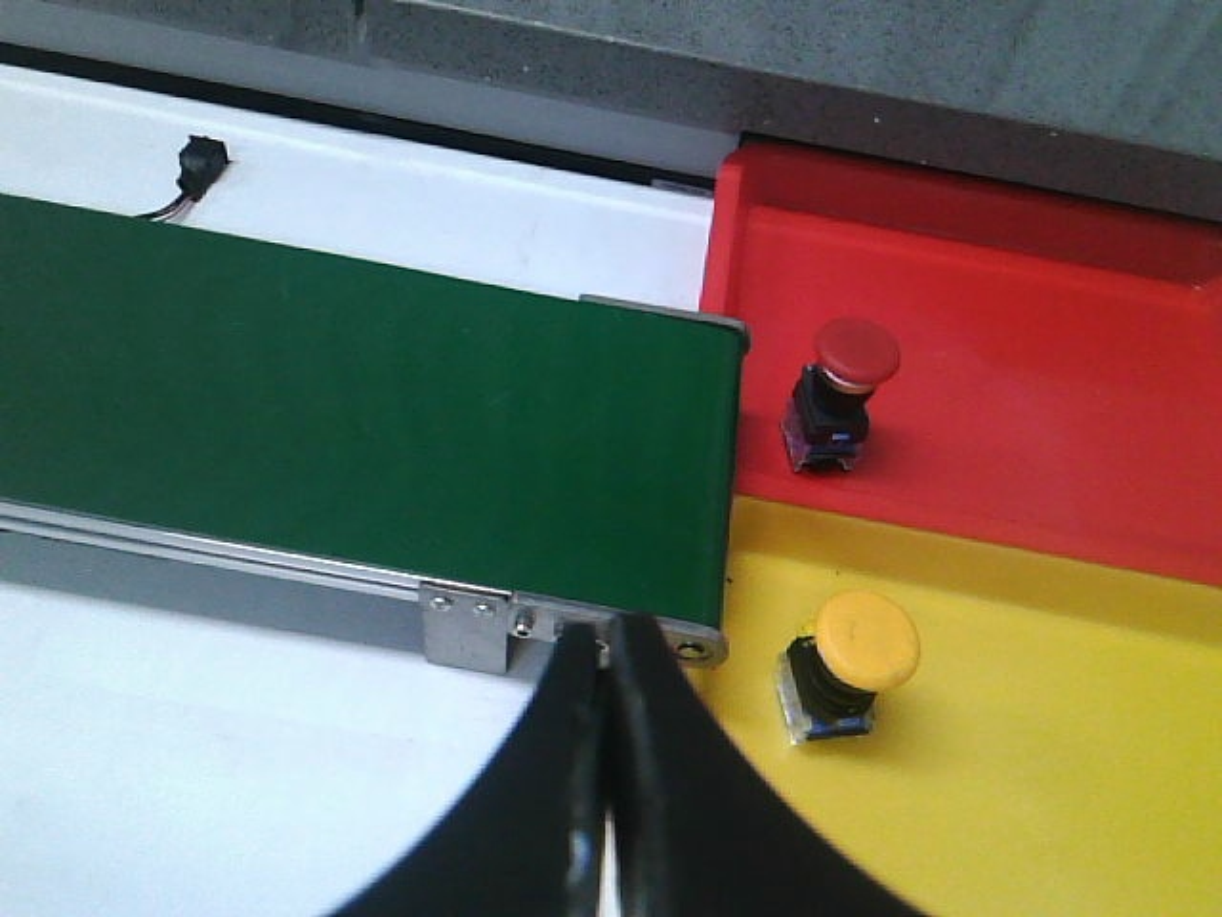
How far away does the red tray seen at (1045, 419) sit from the point where this was shot? Roughly is fine. -> 50 centimetres
Tell me the width of the red button seen at (860, 352) in the real world. Roughly is fine. -> 4 centimetres
The red button seen at (860, 352) is how far from the yellow button seen at (867, 644)? Roughly is fine. -> 14 centimetres
Can you tell me whether the yellow button seen at (867, 644) or the yellow tray seen at (1037, 774) is closer to the camera? -> The yellow button
